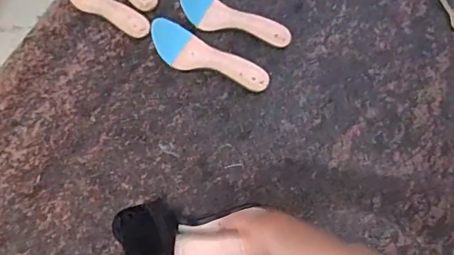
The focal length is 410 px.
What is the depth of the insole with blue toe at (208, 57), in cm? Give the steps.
Edge pixels: (150, 28), (266, 89)
Actual size ≈ 23.0 cm
Apparent size = sqrt((266 - 150)^2 + (89 - 28)^2) = 131 px
Depth = focal length * actual size / apparent size = 410 * 23.0 / 131 = 72.0 cm
